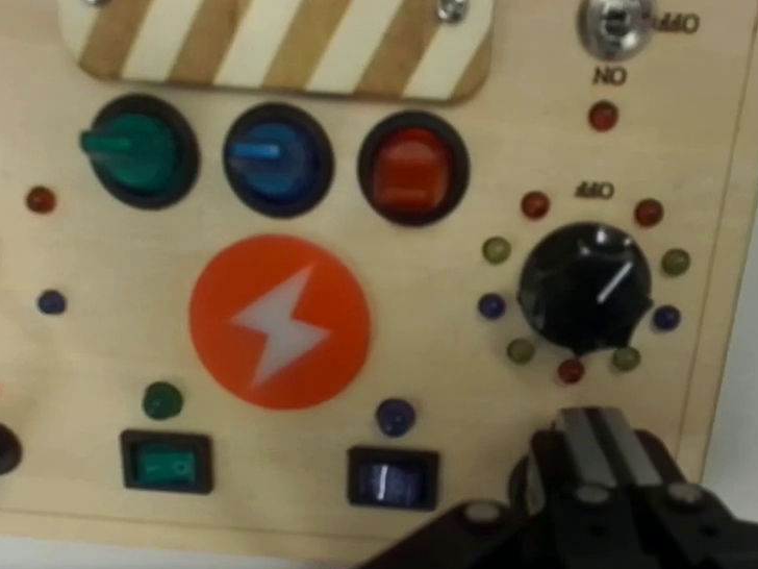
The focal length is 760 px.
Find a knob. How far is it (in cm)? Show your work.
Position in the image: (585, 287)
Opposite edges: (553, 343), (620, 230)
Size in the image = sqrt((620 - 553)**2 + (343 - 230)**2) = 131 px
Physical size ~ 2.6 cm
Depth = focal length * physical size / size in the image = 760 * 2.6 / 131 = 15.1 cm
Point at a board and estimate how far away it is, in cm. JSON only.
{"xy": [431, 314], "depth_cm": 16.2}
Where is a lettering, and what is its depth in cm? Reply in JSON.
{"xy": [609, 75], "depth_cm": 14.4}
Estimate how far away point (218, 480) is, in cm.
18.2
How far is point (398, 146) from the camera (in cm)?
14.9
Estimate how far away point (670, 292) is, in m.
0.156
